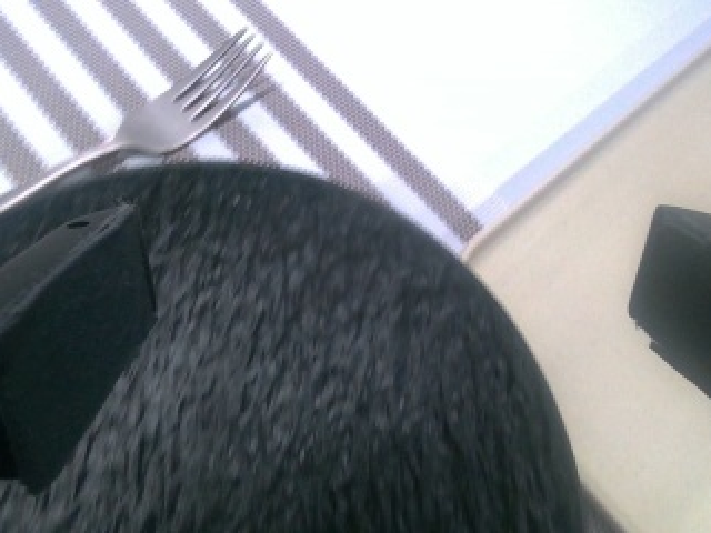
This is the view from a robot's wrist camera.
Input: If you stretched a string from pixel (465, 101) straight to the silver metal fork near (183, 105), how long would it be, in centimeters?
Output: About 11.8 centimeters apart.
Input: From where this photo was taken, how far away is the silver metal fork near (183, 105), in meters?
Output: The camera is 0.191 meters from the silver metal fork near (183, 105).
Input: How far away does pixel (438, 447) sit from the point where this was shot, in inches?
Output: It's 5.6 inches away.
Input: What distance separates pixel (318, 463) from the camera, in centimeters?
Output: Maybe 14.1 centimeters.
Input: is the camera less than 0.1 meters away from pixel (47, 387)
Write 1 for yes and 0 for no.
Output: 1
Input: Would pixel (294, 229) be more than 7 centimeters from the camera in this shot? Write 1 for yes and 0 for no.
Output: 1
